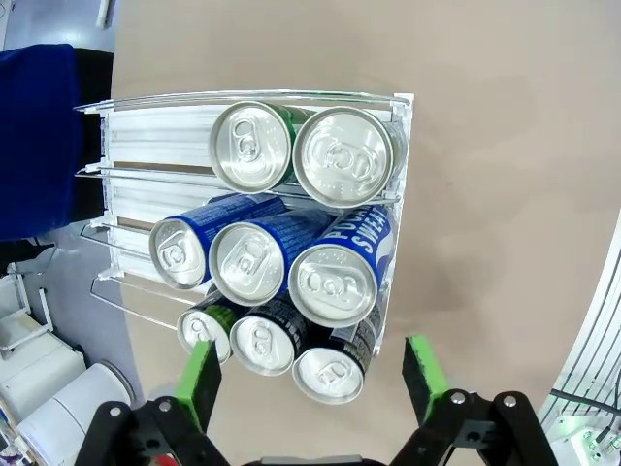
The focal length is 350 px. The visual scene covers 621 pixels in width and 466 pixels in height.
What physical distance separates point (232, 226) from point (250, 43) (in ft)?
0.686

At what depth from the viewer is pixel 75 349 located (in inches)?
84.93

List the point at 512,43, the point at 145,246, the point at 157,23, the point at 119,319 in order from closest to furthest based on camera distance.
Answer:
the point at 512,43
the point at 157,23
the point at 145,246
the point at 119,319

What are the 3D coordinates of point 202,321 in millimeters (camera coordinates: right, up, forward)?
(-91, -58, 262)

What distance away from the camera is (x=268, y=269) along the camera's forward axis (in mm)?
204

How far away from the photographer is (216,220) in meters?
0.227

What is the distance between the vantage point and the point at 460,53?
0.820 feet

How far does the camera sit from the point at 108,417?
0.086 metres

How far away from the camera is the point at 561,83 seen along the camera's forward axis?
0.752ft

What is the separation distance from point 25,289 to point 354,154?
3.385 m

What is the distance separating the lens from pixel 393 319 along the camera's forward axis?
350mm

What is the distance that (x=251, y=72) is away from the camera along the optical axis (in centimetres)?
30.5

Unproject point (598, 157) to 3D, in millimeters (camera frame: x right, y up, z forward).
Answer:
(257, 82, 238)

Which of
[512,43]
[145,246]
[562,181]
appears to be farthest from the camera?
[145,246]

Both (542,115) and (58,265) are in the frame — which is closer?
(542,115)

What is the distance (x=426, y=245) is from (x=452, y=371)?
150 mm

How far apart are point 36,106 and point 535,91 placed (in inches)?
24.76

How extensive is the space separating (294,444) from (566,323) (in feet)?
1.300

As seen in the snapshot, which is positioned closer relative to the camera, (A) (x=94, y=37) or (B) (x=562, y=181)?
(B) (x=562, y=181)

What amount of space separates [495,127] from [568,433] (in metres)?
0.581

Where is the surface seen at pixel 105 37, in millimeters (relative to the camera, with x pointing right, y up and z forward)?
(-1064, 1056, 1297)

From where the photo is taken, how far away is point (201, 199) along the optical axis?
14.41 inches

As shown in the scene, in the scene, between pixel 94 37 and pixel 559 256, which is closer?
pixel 559 256
